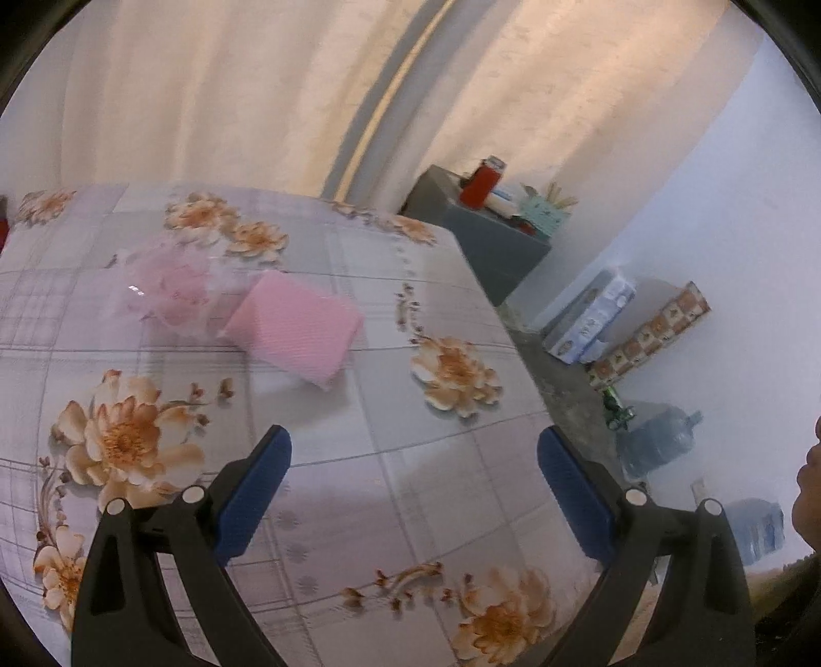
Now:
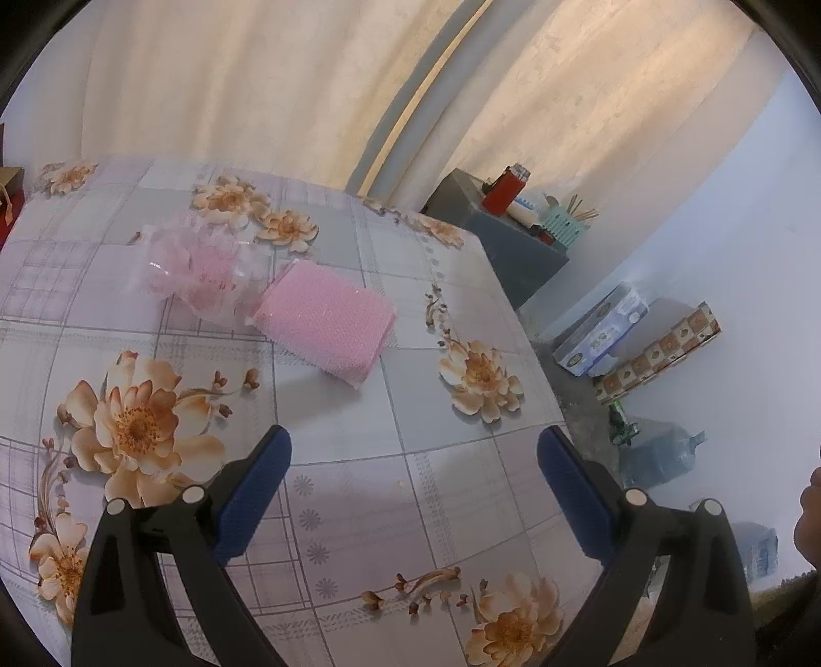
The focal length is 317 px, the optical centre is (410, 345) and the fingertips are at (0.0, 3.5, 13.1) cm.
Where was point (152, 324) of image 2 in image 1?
[133, 343]
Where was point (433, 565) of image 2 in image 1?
[413, 560]
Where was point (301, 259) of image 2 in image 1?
[270, 269]
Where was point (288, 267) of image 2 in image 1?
[257, 278]
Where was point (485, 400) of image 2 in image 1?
[461, 395]
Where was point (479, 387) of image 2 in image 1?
[454, 382]
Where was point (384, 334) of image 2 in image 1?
[354, 336]
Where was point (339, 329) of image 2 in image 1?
[307, 335]
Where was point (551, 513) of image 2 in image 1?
[536, 505]
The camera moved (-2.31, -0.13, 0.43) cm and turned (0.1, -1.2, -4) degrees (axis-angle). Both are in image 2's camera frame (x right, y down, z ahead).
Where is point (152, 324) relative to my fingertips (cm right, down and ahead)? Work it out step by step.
Same point in image 1: (133, 343)
Lens distortion: too large to triangulate
Depth by eye ≈ 19.5 cm
Right of the camera ≈ -21.0 cm
Down from the camera ≈ -1.7 cm
Offset = (right, down, depth) - fingertips = (-21.0, -1.7, 19.5) - (0.0, 3.5, 13.1) = (-21.0, -5.2, 6.4) cm
Would closing now pinch that exact spot? no
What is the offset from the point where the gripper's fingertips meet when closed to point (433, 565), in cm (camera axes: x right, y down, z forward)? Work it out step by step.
Same point in image 1: (413, 560)
Lens distortion: too large to triangulate
Depth by eye ≈ 20.5 cm
Right of the camera ≈ 1.9 cm
Down from the camera ≈ 17.2 cm
Offset = (right, down, depth) - fingertips = (1.9, 17.2, 20.5) - (0.0, 3.5, 13.1) = (1.9, 13.7, 7.4) cm
Would closing now pinch that exact spot? no
